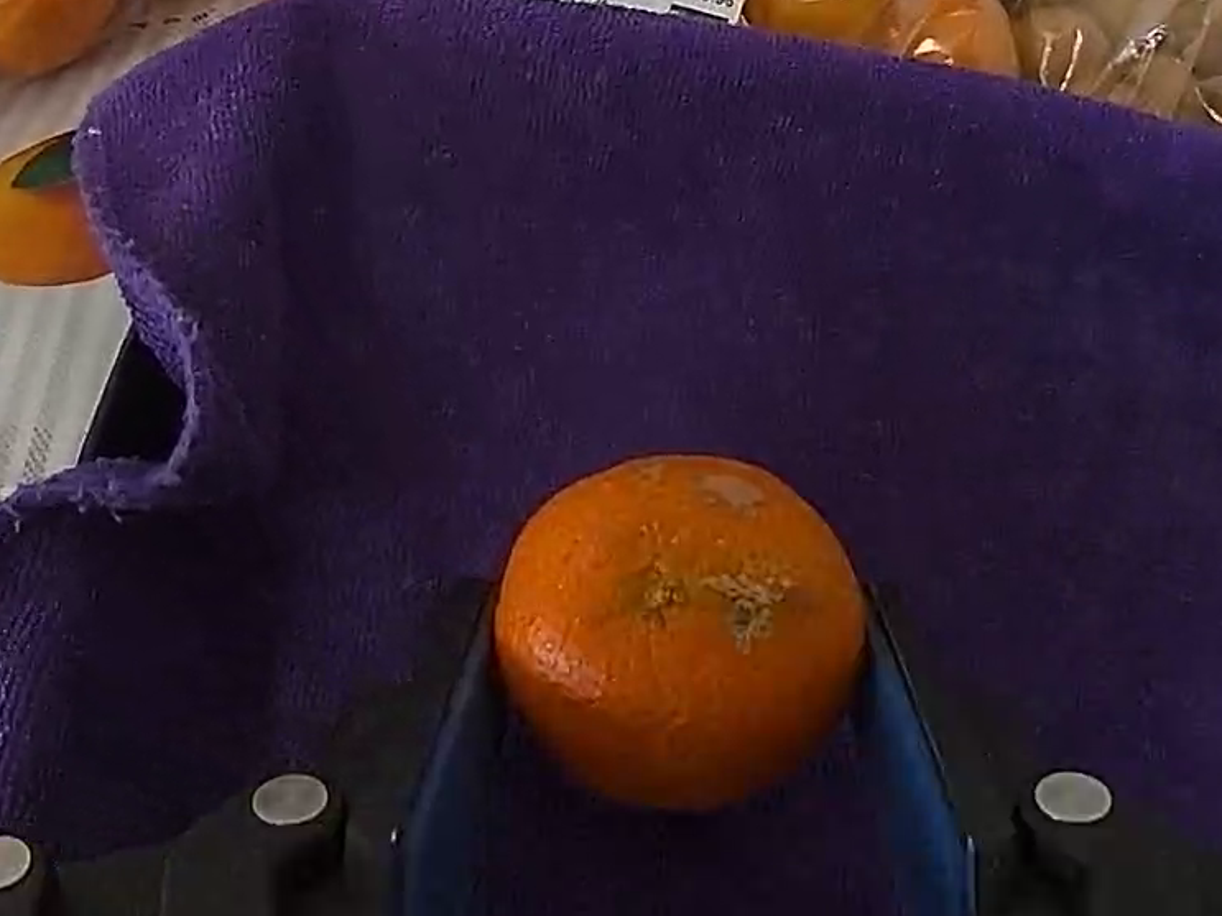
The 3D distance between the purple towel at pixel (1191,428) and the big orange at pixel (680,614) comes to 11.6 cm.
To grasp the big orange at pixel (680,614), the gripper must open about 3.9 cm.
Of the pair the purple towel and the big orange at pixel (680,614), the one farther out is the purple towel.
